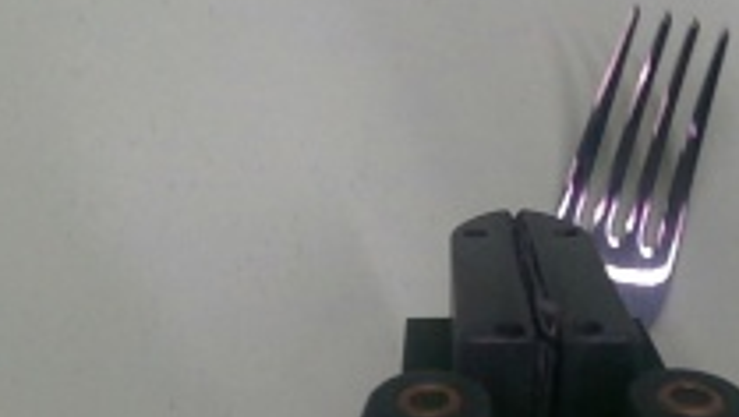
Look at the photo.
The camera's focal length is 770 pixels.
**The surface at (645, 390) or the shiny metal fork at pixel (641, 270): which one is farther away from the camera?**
The shiny metal fork at pixel (641, 270)

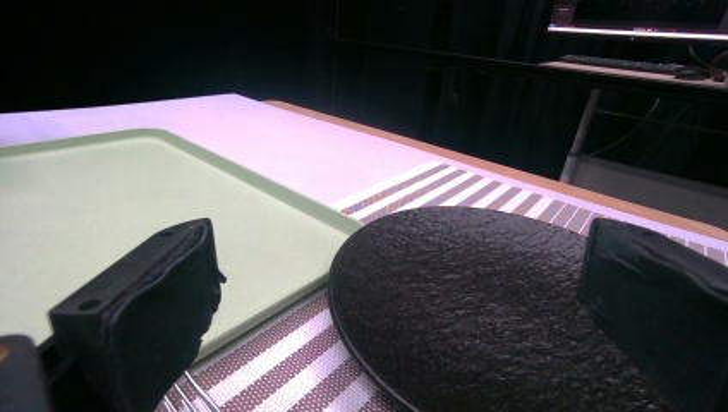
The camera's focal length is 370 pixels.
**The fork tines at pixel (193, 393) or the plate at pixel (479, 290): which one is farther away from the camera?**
The plate

